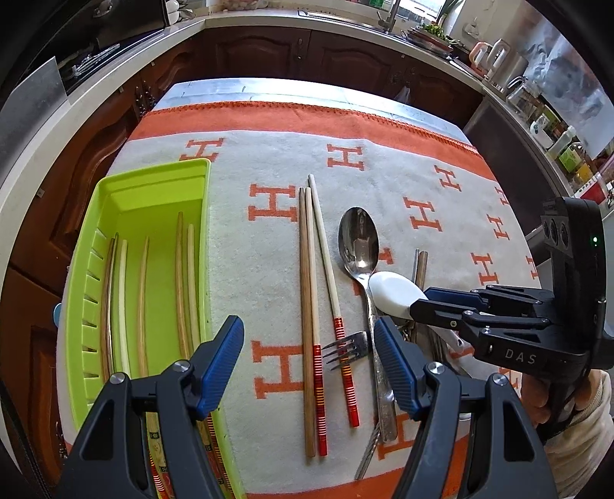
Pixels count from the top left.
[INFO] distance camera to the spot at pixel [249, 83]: 13.2 inches
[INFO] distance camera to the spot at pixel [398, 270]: 8.4 inches
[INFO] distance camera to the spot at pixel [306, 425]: 5.6 inches
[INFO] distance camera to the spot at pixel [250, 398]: 5.8 inches
